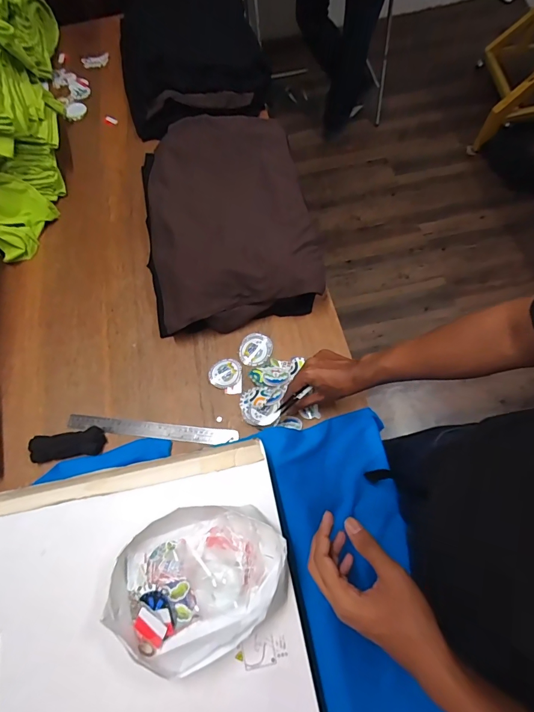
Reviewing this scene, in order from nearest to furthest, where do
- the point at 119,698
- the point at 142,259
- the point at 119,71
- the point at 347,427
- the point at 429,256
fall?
the point at 119,698 → the point at 347,427 → the point at 142,259 → the point at 119,71 → the point at 429,256

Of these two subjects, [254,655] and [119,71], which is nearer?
[254,655]

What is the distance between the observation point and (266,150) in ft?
2.92

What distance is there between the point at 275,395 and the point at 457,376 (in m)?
0.31

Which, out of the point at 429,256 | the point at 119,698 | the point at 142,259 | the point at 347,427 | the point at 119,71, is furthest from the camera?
the point at 429,256

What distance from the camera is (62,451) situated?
2.256ft

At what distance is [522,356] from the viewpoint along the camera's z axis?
0.41 metres

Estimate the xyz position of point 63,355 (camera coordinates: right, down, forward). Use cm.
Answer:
(-42.3, -0.2, 78.3)

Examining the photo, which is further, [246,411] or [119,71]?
[119,71]

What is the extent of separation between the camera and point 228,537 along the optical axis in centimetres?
47.8

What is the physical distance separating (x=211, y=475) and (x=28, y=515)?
248 millimetres

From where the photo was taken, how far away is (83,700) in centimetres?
43.6

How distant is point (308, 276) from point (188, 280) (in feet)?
0.74

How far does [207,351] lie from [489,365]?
0.50 metres

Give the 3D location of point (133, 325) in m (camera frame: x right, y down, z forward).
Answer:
(-0.279, -0.065, 0.792)

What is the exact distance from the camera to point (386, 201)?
1863mm

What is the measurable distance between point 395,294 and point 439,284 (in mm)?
204

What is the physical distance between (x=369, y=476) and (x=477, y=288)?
1.37m

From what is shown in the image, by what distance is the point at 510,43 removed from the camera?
2.07m

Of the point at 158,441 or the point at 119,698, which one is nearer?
the point at 119,698

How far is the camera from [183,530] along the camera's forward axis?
0.49m

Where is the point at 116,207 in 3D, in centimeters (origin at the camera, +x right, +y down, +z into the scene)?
(-35.5, -35.0, 89.0)

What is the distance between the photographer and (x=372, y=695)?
1.701 ft
